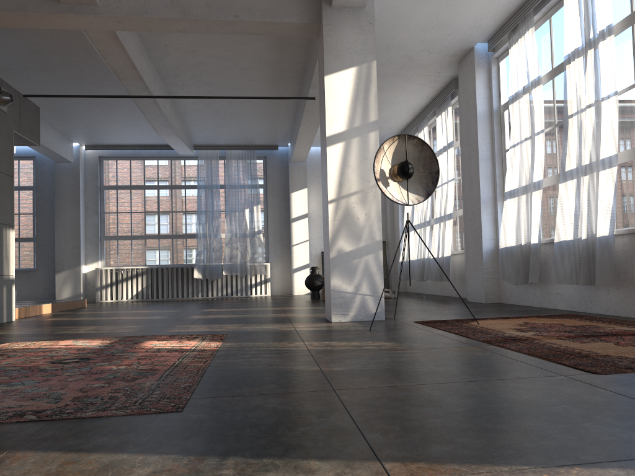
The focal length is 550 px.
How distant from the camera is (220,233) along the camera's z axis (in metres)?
14.2

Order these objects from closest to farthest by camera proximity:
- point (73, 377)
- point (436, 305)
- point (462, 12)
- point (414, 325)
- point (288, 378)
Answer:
point (288, 378) → point (73, 377) → point (414, 325) → point (462, 12) → point (436, 305)

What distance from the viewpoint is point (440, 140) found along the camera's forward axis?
10877 mm

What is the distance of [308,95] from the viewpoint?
9023mm

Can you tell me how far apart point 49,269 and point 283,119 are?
7.18 meters

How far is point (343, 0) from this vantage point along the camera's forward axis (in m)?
5.94

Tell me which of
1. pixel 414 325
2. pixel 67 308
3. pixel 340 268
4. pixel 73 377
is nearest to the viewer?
pixel 73 377

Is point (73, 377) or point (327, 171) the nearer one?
point (73, 377)

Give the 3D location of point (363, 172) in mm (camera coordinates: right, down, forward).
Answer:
(250, -850, 6029)

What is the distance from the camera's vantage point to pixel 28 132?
8.40 metres

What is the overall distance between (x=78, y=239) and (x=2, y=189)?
6.48 meters

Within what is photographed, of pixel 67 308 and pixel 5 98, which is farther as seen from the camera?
pixel 67 308

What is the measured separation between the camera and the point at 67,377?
2.94 m

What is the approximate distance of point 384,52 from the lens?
864 cm

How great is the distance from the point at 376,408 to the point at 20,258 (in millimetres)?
14245

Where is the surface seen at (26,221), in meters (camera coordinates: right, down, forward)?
(-7.92, -0.72, 13.82)

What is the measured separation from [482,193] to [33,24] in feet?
20.5

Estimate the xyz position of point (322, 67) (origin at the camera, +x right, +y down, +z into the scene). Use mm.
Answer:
(-205, -2042, 6155)

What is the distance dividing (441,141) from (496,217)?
9.87 feet

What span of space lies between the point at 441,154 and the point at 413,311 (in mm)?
4710

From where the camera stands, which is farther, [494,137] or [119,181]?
[119,181]

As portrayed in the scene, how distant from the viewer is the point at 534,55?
23.2 feet

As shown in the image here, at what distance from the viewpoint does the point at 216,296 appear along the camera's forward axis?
14099mm
